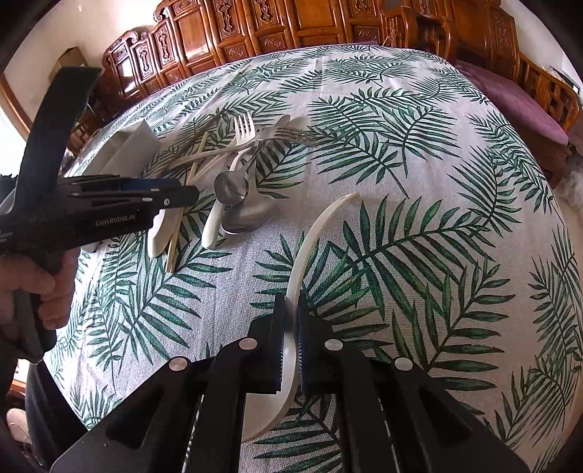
Operator: Give the depth of the white scoop near [310, 247] relative to the camera.
A: 9.4 cm
B: 14.1 cm
Robot: B: 14.1 cm
Operator: Tell me: the spot at [287, 176] or the spot at [380, 348], which is nearer the camera?
A: the spot at [287, 176]
B: the spot at [380, 348]
Robot: B: the spot at [380, 348]
Operator: I'm trying to figure out if the spot at [227, 137] or the spot at [461, 209] is closer to the camera. Which?
A: the spot at [227, 137]
B: the spot at [461, 209]
Robot: B: the spot at [461, 209]
Operator: Please tell me whether the spot at [286, 424] or the spot at [170, 107] is farther from the camera.
A: the spot at [170, 107]
B: the spot at [286, 424]
Robot: A: the spot at [170, 107]
Operator: If I'm looking through this camera, how far away is the spot at [190, 183]?
A: 12.5 cm
B: 20.8 cm
Robot: B: 20.8 cm
